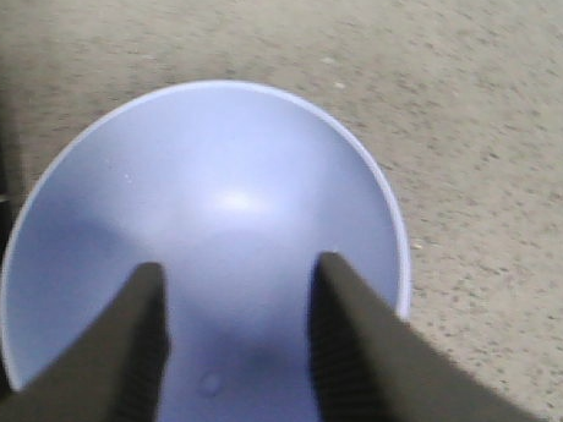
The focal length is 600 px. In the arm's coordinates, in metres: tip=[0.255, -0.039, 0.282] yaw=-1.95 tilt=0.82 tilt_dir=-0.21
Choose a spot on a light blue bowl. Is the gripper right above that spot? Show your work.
Light blue bowl: at (223, 181)
Going straight down, the gripper lands at: (311, 369)
Offset right in the image ≈ -0.034 m
Offset up in the image ≈ 0.083 m
Image right, in the arm's axes = (cos(yaw), sin(yaw)) = (cos(-1.95), sin(-1.95)) = (-0.370, -0.929)
Image up, in the arm's axes = (-sin(yaw), cos(yaw)) = (0.929, -0.370)
Move = offset right * image right + offset up * image up = -0.034 * (-0.370, -0.929) + 0.083 * (0.929, -0.370) = (0.090, 0.001) m
New position = tip + move = (0.255, -0.039) + (0.090, 0.001) = (0.345, -0.038) m
Length of the move = sqrt(0.090^2 + 0.001^2) = 0.090 m
Lined up (within 0.02 m)? 0.090 >= 0.02, so no
